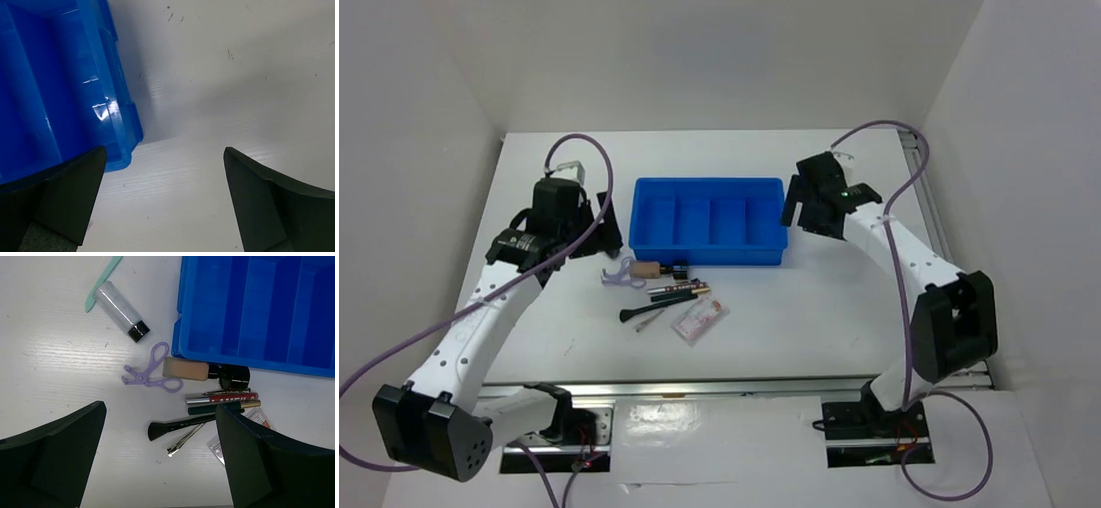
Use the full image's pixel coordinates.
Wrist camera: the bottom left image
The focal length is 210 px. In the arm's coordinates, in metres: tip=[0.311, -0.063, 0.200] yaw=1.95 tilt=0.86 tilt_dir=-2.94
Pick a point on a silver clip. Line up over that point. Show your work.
Silver clip: pixel (184, 441)
Spot straight below the gripper: (141, 389)
Offset right in the image ≈ 0.074 m
Offset up in the image ≈ -0.090 m
Image right, in the arm's axes = (cos(yaw), sin(yaw)) = (cos(1.95), sin(1.95)) = (-0.370, 0.929)
Image up, in the arm's axes = (-sin(yaw), cos(yaw)) = (-0.929, -0.370)
Move = offset right × image right + offset up × image up = 0.074 × (-0.370, 0.929) + (-0.090) × (-0.929, -0.370) = (0.056, 0.102) m
New position = tip + move = (0.311, -0.063) + (0.056, 0.102) = (0.367, 0.039) m
Distance to move = √(0.056² + 0.102²) = 0.116 m
Lined up to begin with (within 0.02 m)? 0.116 ≥ 0.02, so no
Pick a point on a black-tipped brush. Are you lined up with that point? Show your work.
Black-tipped brush: pixel (175, 425)
Spot straight below the gripper: (141, 389)
Offset right in the image ≈ 0.056 m
Offset up in the image ≈ -0.061 m
Image right, in the arm's axes = (cos(yaw), sin(yaw)) = (cos(1.95), sin(1.95)) = (-0.370, 0.929)
Image up, in the arm's axes = (-sin(yaw), cos(yaw)) = (-0.929, -0.370)
Move = offset right × image right + offset up × image up = 0.056 × (-0.370, 0.929) + (-0.061) × (-0.929, -0.370) = (0.036, 0.075) m
New position = tip + move = (0.311, -0.063) + (0.036, 0.075) = (0.347, 0.012) m
Distance to move = √(0.036² + 0.075²) = 0.083 m
Lined up (within 0.02 m)? 0.083 ≥ 0.02, so no
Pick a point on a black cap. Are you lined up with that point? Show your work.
Black cap: pixel (238, 377)
Spot straight below the gripper: (141, 389)
Offset right in the image ≈ 0.148 m
Offset up in the image ≈ 0.021 m
Image right, in the arm's axes = (cos(yaw), sin(yaw)) = (cos(1.95), sin(1.95)) = (-0.370, 0.929)
Image up, in the arm's axes = (-sin(yaw), cos(yaw)) = (-0.929, -0.370)
Move = offset right × image right + offset up × image up = 0.148 × (-0.370, 0.929) + 0.021 × (-0.929, -0.370) = (-0.074, 0.130) m
New position = tip + move = (0.311, -0.063) + (-0.074, 0.130) = (0.237, 0.067) m
Distance to move = √((-0.074)² + 0.130²) = 0.150 m
Lined up (within 0.02 m)? 0.150 ≥ 0.02, so no
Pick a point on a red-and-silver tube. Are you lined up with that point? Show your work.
Red-and-silver tube: pixel (222, 398)
Spot straight below the gripper: (141, 389)
Offset right in the image ≈ 0.136 m
Offset up in the image ≈ -0.015 m
Image right, in the arm's axes = (cos(yaw), sin(yaw)) = (cos(1.95), sin(1.95)) = (-0.370, 0.929)
Image up, in the arm's axes = (-sin(yaw), cos(yaw)) = (-0.929, -0.370)
Move = offset right × image right + offset up × image up = 0.136 × (-0.370, 0.929) + (-0.015) × (-0.929, -0.370) = (-0.036, 0.132) m
New position = tip + move = (0.311, -0.063) + (-0.036, 0.132) = (0.275, 0.069) m
Distance to move = √((-0.036)² + 0.132²) = 0.137 m
Lined up (within 0.02 m)? 0.137 ≥ 0.02, so no
